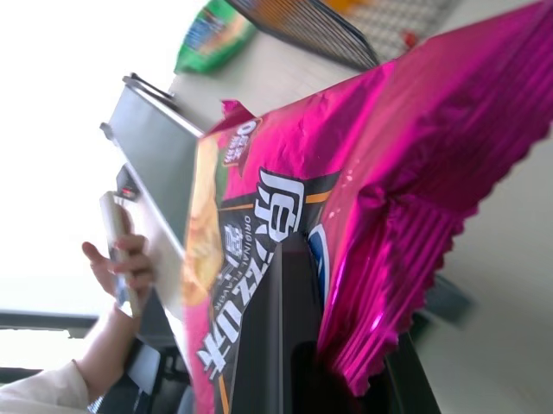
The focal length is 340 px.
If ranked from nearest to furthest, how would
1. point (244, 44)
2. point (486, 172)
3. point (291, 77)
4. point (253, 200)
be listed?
point (486, 172), point (253, 200), point (291, 77), point (244, 44)

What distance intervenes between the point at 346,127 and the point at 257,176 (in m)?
0.04

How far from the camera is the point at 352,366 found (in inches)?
2.27

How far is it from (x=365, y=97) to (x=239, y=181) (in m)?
0.07

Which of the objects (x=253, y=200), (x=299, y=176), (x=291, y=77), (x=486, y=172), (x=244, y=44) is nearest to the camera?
(x=486, y=172)

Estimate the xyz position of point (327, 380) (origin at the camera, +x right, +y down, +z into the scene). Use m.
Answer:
(0.009, 0.029, 0.058)

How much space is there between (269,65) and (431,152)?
0.41 meters

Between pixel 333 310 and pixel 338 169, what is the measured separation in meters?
0.04

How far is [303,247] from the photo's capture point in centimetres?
8.4

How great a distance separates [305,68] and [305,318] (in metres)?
0.35

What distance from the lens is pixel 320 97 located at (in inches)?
3.78

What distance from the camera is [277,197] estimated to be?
0.11 meters

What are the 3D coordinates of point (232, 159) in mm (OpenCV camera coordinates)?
(-18, -21, 142)

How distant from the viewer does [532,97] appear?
5.3 centimetres

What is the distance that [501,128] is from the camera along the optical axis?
0.06m

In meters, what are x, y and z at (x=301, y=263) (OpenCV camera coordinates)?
(0.006, 0.012, 0.077)

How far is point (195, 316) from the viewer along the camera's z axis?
151 mm

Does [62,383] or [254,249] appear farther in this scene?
[62,383]

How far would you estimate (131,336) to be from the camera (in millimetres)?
560

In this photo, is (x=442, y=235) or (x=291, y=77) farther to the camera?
(x=291, y=77)

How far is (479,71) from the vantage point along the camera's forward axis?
0.06 metres

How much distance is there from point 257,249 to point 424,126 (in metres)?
0.07

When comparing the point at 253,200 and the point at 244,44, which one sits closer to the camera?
the point at 253,200
